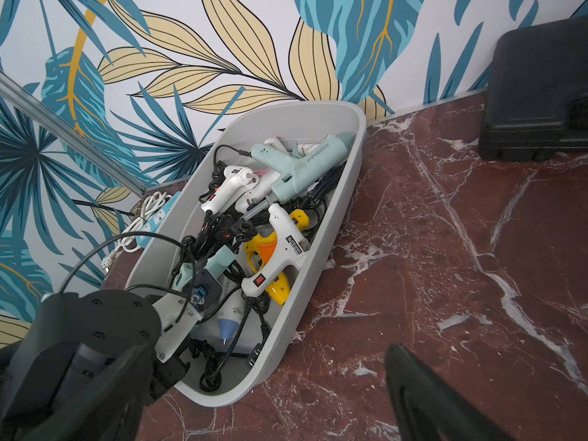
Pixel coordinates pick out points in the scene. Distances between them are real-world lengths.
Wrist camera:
straight-line distance the point at 241,352 to the point at 408,307 = 23.9cm.
depth reading for the point at 365,388 = 29.9cm.
sensor-to-point at 204,200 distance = 52.1cm.
sensor-to-point at 359,284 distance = 36.1cm.
est. distance the point at 70,216 to the point at 359,284 = 75.3cm.
sensor-to-point at 70,216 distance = 61.2cm.
